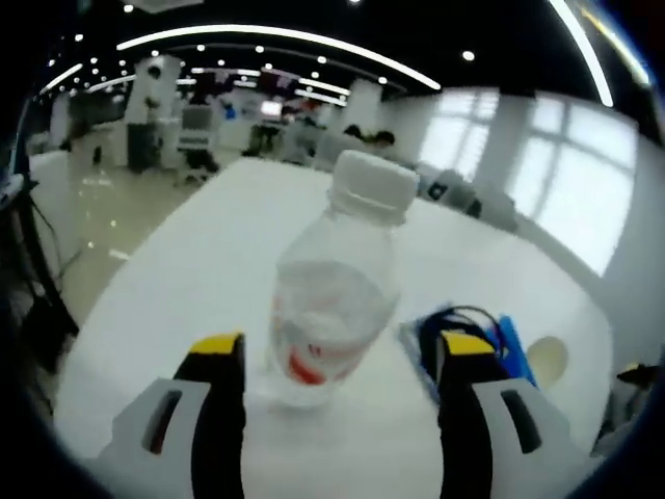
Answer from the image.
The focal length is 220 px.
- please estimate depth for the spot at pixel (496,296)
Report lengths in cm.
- ~39 centimetres
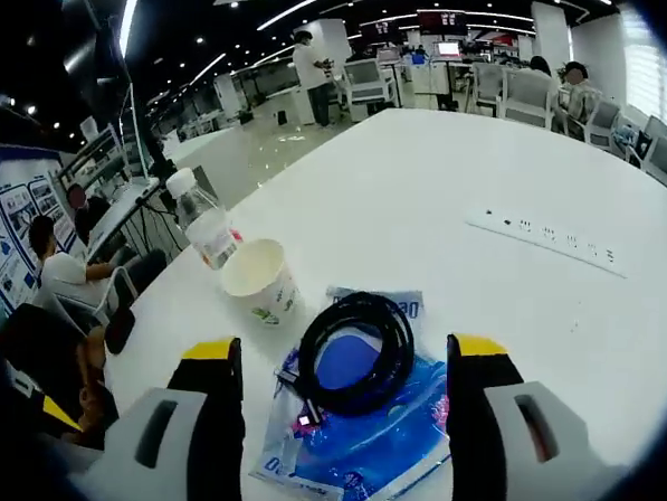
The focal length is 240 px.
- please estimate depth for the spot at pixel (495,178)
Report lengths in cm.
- ~34 centimetres
